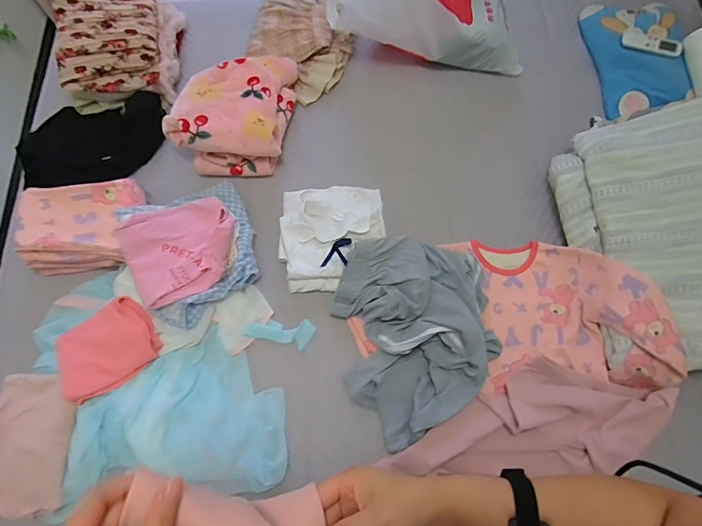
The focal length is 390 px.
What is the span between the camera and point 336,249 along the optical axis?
2.926ft

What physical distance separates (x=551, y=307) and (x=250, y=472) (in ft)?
2.394

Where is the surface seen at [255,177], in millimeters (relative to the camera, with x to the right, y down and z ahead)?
(-242, -217, 991)

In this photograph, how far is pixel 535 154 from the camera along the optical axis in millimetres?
1043

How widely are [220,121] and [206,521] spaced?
2.707ft

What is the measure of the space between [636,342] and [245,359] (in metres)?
0.808

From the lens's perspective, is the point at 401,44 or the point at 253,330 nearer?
the point at 253,330

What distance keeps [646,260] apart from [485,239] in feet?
1.101

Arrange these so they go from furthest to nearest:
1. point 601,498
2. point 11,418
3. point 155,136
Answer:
point 155,136 > point 11,418 > point 601,498

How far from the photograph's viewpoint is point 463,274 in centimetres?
85.0

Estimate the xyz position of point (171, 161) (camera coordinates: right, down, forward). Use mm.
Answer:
(-468, -266, 1019)

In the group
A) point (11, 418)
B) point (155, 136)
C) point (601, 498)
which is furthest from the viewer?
point (155, 136)

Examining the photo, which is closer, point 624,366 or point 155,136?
point 624,366

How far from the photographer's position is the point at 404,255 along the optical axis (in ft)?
2.858

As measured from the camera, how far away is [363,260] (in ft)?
2.853

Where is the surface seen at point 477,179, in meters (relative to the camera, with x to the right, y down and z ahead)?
(0.354, -0.234, 1.095)

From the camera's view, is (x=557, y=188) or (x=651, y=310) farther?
(x=557, y=188)

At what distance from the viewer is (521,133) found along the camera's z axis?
107.7cm

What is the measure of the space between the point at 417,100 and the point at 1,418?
4.057 feet

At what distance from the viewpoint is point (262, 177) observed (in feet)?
3.256

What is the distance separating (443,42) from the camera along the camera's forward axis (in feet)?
3.283

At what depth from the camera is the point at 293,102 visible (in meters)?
1.041

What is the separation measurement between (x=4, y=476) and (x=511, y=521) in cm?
91.8
